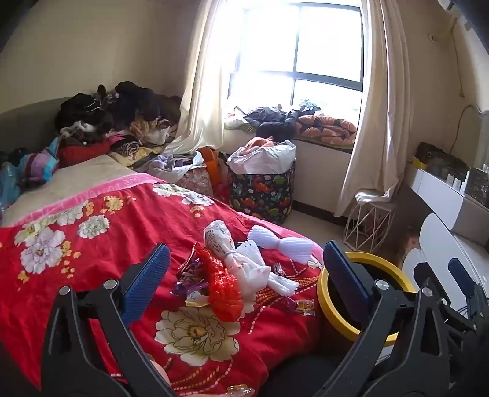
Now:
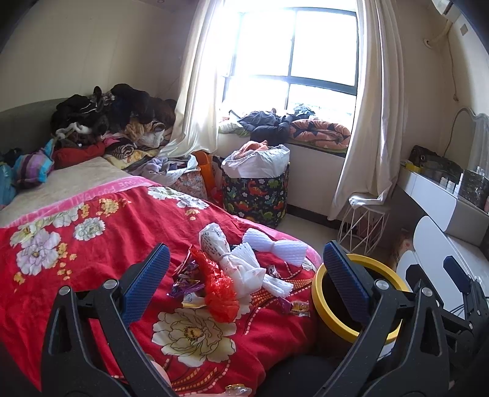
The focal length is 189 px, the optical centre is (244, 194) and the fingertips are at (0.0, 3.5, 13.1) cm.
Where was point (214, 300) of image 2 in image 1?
[217, 299]
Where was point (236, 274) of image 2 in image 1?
[241, 273]
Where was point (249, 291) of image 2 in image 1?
[254, 289]
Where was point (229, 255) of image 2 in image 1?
[234, 252]
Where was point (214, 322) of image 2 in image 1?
[218, 321]
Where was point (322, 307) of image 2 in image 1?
[327, 306]
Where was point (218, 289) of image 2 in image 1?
[222, 288]
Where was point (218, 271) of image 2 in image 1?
[223, 269]
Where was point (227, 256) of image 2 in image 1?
[232, 254]
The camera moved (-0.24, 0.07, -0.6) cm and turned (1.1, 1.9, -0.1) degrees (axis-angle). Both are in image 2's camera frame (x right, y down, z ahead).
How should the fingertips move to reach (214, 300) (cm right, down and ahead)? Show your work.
In image 1: (217, 299)
Lens distortion: too large to triangulate
Depth ≈ 22.1 cm
Right of the camera ≈ -4.0 cm
Down from the camera ≈ 14.2 cm
Offset = (right, down, depth) − fingertips = (-4.0, 14.2, 22.1) − (0.0, 3.5, 13.1) = (-4.0, 10.7, 9.0) cm
Between the fingers? no
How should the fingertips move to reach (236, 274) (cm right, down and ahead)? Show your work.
In image 1: (241, 273)
Lens distortion: small
Without the rotation = (241, 273) rotated by (-1.1, -1.9, 0.1) degrees = (235, 277)
Disparity in y = 277 − 274 = 3 px, too small to triangulate
Depth ≈ 28.8 cm
Right of the camera ≈ -1.3 cm
Down from the camera ≈ 13.2 cm
Offset = (right, down, depth) − fingertips = (-1.3, 13.2, 28.8) − (0.0, 3.5, 13.1) = (-1.3, 9.7, 15.7) cm
Between the fingers? no
